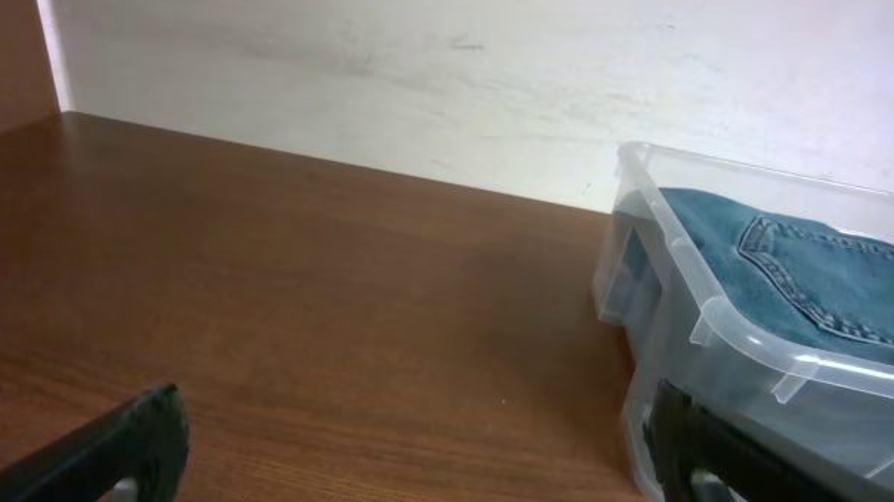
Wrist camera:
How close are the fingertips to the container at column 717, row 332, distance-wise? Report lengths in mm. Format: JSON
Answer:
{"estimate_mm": 174}
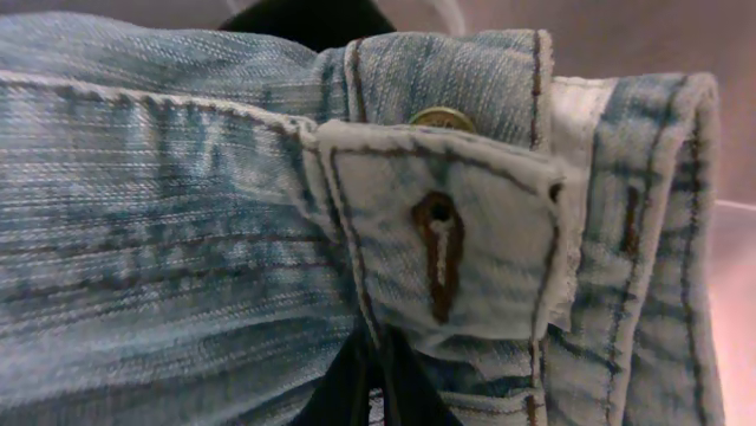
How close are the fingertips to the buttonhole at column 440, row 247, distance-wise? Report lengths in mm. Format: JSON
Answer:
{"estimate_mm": 34}
